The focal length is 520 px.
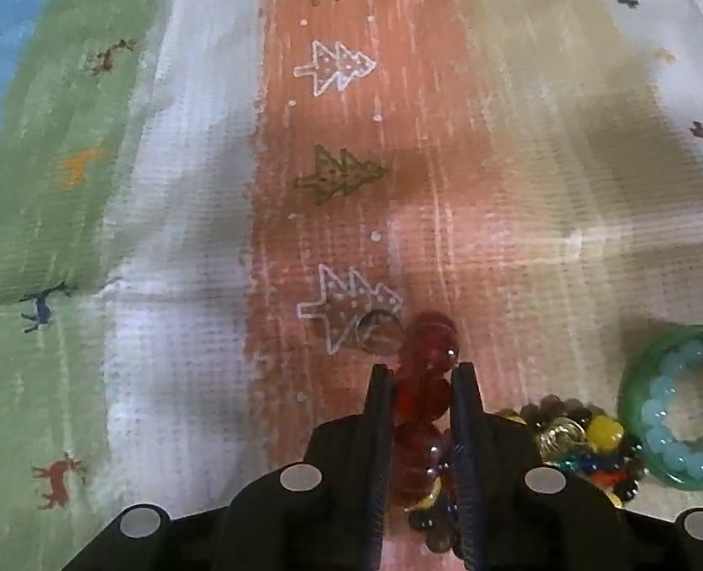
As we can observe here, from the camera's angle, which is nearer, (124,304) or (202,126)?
(124,304)

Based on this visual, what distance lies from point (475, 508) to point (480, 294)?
0.144 metres

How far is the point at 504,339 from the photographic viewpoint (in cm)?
20.0

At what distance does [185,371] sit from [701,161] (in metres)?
0.260

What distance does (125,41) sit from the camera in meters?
0.279

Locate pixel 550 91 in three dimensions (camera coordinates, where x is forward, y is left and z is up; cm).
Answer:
(23.8, -10.0, 9.9)

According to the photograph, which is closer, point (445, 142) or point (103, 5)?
point (445, 142)

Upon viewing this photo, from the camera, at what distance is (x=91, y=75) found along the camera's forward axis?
10.70 inches

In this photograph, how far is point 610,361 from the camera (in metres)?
0.192

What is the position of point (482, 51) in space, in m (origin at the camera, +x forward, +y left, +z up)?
(0.251, -0.068, 0.125)

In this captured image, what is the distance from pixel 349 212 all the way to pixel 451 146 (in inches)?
2.31

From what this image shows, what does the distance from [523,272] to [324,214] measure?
3.47 inches

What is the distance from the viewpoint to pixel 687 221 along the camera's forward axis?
202 mm

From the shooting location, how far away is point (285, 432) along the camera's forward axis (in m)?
0.191

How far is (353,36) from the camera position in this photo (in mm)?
261

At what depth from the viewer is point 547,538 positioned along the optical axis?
0.213 feet

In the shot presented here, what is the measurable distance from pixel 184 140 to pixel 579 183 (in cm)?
19.2

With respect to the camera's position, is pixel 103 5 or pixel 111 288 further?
pixel 103 5

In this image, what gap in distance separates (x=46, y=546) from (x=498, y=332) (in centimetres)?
22.0

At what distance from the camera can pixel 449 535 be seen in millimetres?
169

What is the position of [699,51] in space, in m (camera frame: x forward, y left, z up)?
(0.241, -0.209, 0.143)

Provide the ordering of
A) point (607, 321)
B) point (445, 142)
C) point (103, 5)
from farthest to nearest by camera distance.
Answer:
point (103, 5)
point (445, 142)
point (607, 321)

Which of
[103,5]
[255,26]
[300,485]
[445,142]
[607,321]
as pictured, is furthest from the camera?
[103,5]
